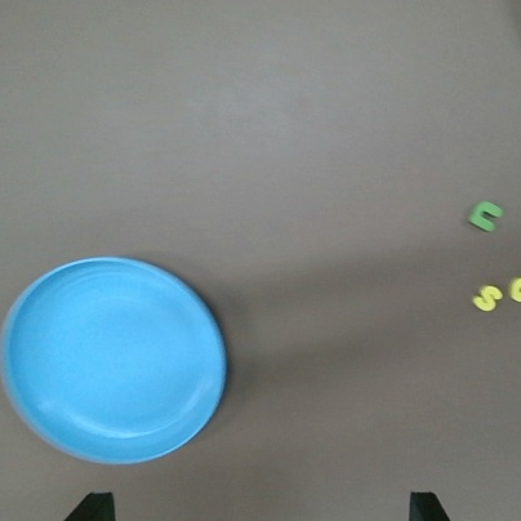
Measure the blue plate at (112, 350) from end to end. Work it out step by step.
Real size ~ 20.1 cm
Edges: (0, 359), (225, 359)
Size in pixels = 225 - 0 = 225 px
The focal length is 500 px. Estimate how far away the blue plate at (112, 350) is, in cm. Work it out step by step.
Distance = focal length * real size / size in pixels = 500 * 20.1 / 225 = 44.7 cm
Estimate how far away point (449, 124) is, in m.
0.44
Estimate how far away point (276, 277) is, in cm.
46.7
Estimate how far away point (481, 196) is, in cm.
45.9
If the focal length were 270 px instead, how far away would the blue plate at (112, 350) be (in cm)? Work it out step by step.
Distance = focal length * real size / size in pixels = 270 * 20.1 / 225 = 24.1 cm
